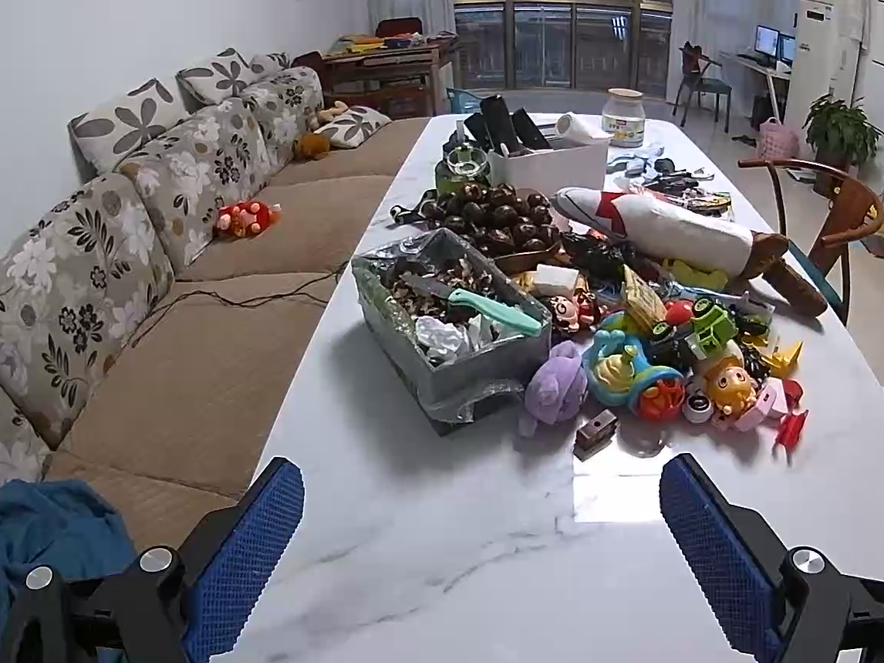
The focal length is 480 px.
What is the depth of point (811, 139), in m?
2.555
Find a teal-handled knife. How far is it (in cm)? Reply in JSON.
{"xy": [504, 313], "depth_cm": 46.2}
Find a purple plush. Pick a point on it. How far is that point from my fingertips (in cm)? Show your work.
Where the fingertips would meet: pixel (483, 459), depth ≈ 13.1 cm
Purple plush: pixel (555, 394), depth ≈ 43.2 cm
Ahead = object depth − fingertip depth = 43.2 − 13.1 = 30.1 cm
Right of the fingertips ≈ 6.6 cm
Down from the fingertips ≈ 1.9 cm
Total distance = √(ahead² + right² + down²) = √(30.1² + 6.6² + 1.9²) = 30.9 cm
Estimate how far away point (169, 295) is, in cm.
134.9
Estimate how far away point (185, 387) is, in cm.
103.4
